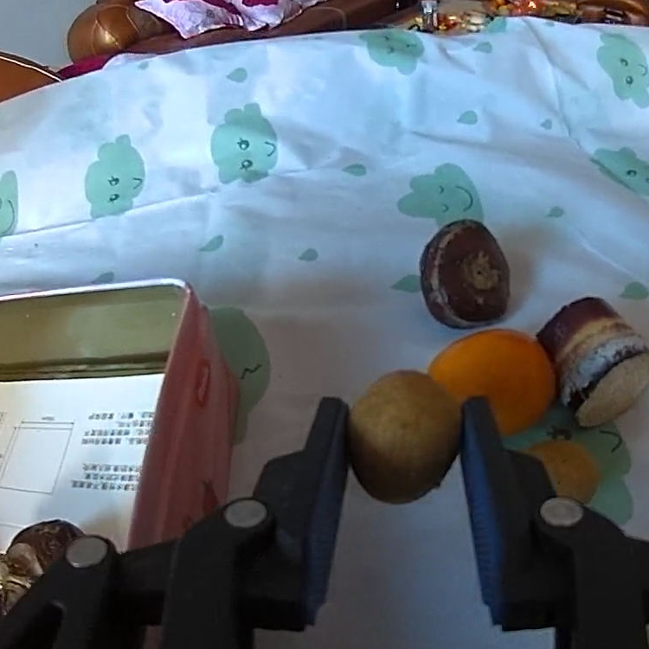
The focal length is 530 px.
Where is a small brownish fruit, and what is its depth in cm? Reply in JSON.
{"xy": [405, 448], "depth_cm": 10.2}
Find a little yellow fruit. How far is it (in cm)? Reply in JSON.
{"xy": [566, 466], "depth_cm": 13.7}
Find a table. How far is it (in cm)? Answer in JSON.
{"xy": [332, 173], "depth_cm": 30.9}
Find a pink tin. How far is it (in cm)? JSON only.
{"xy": [194, 388], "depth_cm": 14.0}
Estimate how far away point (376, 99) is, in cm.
33.5
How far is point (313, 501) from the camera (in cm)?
8.2
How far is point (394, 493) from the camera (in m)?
0.105
